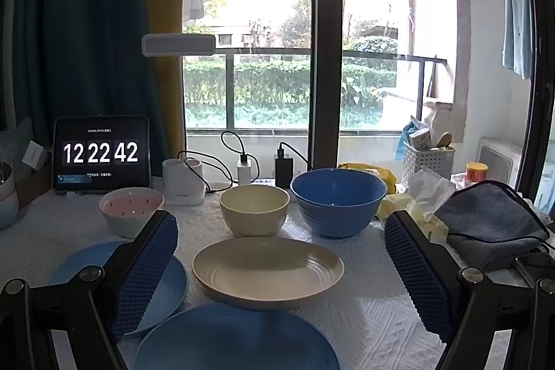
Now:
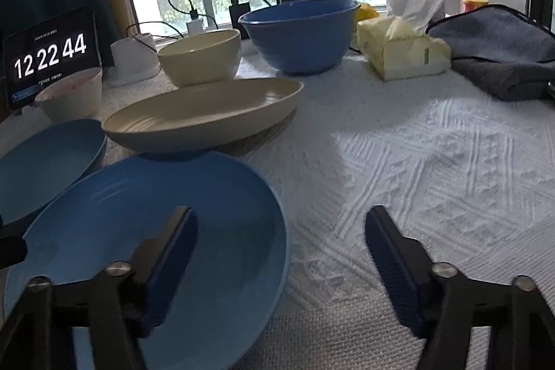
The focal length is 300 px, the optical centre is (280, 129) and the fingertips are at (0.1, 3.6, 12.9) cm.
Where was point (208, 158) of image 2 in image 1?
[280, 314]
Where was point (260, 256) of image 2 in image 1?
out of view
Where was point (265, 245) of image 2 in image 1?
out of view
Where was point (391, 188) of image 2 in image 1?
[393, 340]
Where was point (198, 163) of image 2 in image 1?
[272, 316]
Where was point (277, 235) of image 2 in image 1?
[331, 369]
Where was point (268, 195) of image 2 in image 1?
[325, 344]
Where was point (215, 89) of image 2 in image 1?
[270, 248]
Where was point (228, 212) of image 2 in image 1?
[296, 351]
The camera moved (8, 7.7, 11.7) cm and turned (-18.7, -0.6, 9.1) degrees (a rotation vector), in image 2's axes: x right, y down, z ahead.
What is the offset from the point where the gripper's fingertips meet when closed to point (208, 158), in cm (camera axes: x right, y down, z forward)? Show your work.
Same point in image 1: (280, 314)
Lens distortion: too large to triangulate
Depth ≈ 21.1 cm
Right of the camera = (x - centre x) · depth / focal length = (208 - 280) · 21.1 / 300 = -5.1 cm
Down from the camera = (y - centre y) · depth / focal length = (158 - 129) · 21.1 / 300 = 2.0 cm
Offset = (right, down, depth) - fingertips = (-5.1, 2.0, 21.1) - (0.1, 3.6, 12.9) = (-5.2, -1.6, 8.2) cm
Between the fingers? no
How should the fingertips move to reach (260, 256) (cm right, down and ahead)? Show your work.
Same point in image 1: out of view, so can't triangulate
Depth ≈ 15.3 cm
Right of the camera ≈ -1.1 cm
Down from the camera ≈ 7.0 cm
Offset = (right, down, depth) - fingertips = (-1.1, 7.0, 15.3) - (0.1, 3.6, 12.9) = (-1.2, 3.4, 2.4) cm
Between the fingers? no
